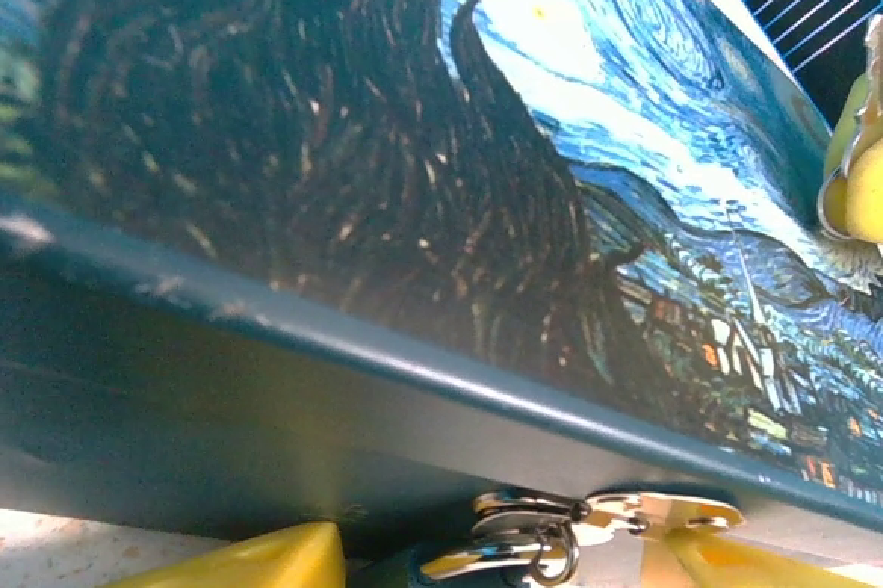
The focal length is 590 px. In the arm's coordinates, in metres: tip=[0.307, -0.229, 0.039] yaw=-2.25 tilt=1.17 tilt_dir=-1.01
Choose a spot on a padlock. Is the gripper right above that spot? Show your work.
Padlock: pixel (507, 544)
Where the gripper would land: (491, 555)
Gap right in the picture ≈ -0.006 m (measured parallel to the ground, though from here the point appears right of the landing spot)
Gap up in the picture ≈ -0.002 m
Picture right, in the arm's axes = (cos(yaw), sin(yaw)) = (cos(-2.25), sin(-2.25)) = (-0.628, -0.778)
Picture up, in the arm's axes = (-sin(yaw), cos(yaw)) = (0.778, -0.628)
Move = gap right × picture right + gap up × picture up = -0.006 × (-0.628, -0.778) + (-0.002) × (0.778, -0.628) = (0.002, 0.006) m
Target = tip + move = (0.307, -0.229) + (0.002, 0.006) = (0.309, -0.223) m
Length of the move = √(0.002² + 0.006²) = 0.006 m
Lined up (within 0.02 m)? 0.006 < 0.02, so yes
